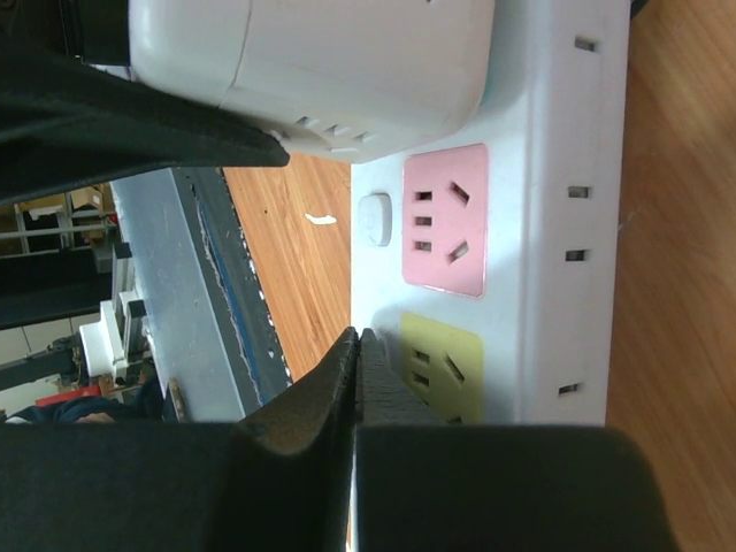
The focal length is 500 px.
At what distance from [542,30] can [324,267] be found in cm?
19.0

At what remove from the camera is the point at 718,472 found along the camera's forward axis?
114 mm

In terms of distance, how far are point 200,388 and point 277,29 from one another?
54.7cm

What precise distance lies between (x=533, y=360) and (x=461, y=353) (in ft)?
0.061

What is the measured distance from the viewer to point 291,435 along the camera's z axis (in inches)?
2.83

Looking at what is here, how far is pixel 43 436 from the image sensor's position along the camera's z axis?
34 mm

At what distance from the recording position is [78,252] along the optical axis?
200.91 inches

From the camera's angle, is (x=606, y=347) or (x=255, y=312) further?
(x=255, y=312)

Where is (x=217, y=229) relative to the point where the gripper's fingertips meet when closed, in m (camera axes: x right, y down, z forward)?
(-0.122, -0.058, 0.265)

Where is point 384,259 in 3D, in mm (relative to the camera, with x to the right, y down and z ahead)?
(5, -5, 137)

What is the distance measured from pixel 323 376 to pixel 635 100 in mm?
98

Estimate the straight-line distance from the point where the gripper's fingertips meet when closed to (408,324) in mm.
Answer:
25

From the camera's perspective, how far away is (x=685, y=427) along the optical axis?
0.119m

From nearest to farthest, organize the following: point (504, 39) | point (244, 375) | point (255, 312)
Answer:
point (504, 39)
point (255, 312)
point (244, 375)

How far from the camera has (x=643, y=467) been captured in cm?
3.3

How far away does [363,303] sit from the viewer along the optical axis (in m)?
0.147

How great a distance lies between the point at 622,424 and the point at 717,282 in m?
0.048

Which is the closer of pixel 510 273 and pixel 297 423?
pixel 297 423

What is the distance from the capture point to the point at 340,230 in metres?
0.245

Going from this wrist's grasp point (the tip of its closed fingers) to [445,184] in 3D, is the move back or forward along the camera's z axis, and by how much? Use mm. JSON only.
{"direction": "back", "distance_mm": 37}

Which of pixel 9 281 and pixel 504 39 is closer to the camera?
pixel 504 39

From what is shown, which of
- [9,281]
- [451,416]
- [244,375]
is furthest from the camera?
[9,281]

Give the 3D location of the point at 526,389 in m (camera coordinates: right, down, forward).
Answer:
(0.032, 0.023, 0.099)

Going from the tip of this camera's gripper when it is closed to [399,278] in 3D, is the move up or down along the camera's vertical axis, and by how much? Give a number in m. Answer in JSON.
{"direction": "up", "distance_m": 0.018}

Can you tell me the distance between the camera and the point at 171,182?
1.686ft

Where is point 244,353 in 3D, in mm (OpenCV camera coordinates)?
(-99, 62, 401)

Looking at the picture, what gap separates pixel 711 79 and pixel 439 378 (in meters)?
0.089
